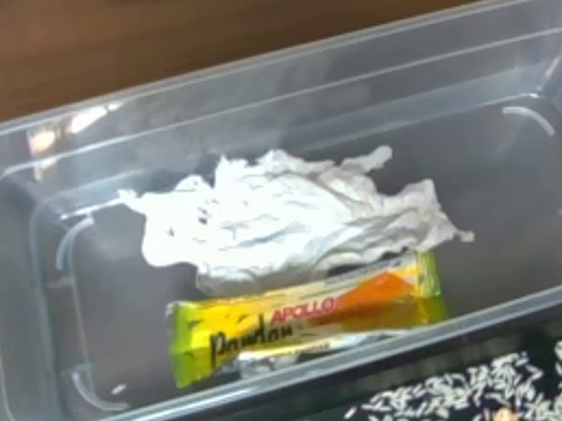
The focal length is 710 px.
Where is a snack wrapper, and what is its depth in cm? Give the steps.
Position in the image: (319, 317)
Edges: (170, 347), (439, 282)
Apparent size = √((439 − 170)² + (347 − 282)²) = 277 px
Real size ≈ 13.4 cm
Distance = focal length × real size / apparent size = 710 × 13.4 / 277 = 34.3 cm
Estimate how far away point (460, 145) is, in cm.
39.9
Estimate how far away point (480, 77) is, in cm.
37.5
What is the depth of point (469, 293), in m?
0.367
